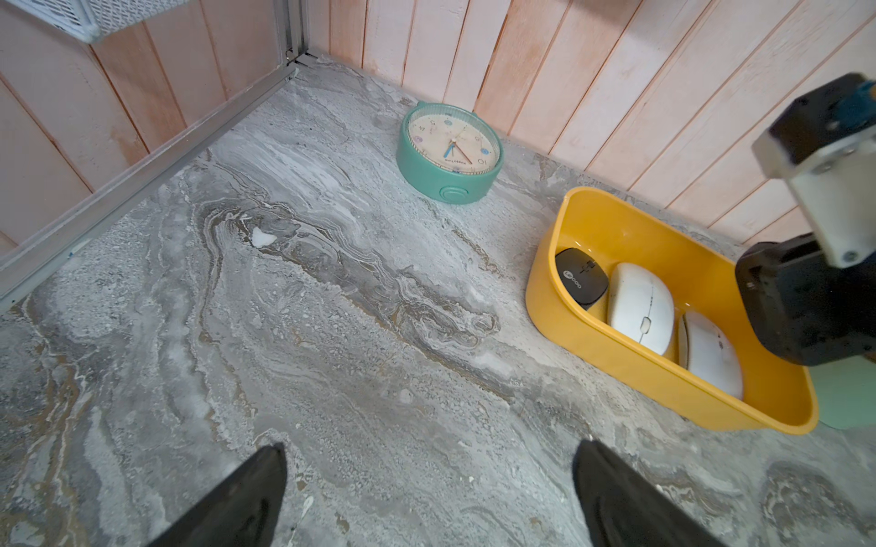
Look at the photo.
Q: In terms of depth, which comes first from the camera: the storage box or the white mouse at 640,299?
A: The white mouse is closest.
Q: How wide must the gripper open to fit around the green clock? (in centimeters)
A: That'd be about 11.4 cm.
